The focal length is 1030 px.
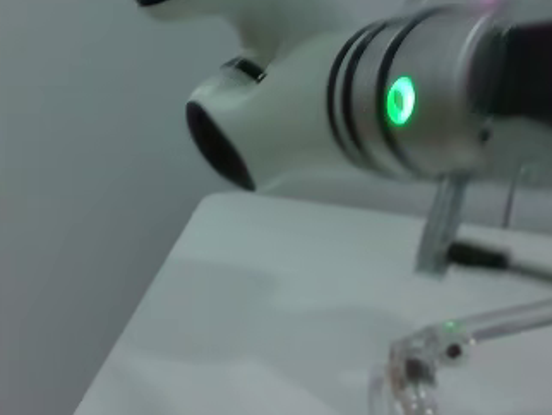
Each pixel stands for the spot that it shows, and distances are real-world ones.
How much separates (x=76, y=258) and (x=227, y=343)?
0.28 metres

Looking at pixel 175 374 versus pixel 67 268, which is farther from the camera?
pixel 67 268

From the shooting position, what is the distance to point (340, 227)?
0.70 m

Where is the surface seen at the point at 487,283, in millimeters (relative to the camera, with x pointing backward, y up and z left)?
(-649, -46, -128)

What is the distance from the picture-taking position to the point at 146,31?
71.2 cm

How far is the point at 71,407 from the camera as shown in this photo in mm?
832

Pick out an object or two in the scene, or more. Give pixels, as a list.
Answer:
- glasses hinge (414, 388)

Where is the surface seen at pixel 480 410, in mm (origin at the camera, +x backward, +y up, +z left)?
(-521, -98, -99)

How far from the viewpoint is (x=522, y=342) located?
592 millimetres

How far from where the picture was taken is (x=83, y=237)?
78.0cm

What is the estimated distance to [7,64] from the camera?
0.74 metres

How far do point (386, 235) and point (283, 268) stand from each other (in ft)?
0.30

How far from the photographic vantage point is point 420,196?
2.383 ft

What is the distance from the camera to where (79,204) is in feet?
2.53

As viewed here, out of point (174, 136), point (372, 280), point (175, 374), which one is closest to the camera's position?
point (175, 374)

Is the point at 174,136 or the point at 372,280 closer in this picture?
the point at 372,280

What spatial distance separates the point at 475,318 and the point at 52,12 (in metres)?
0.35

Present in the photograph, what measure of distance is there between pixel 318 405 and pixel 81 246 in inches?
12.94
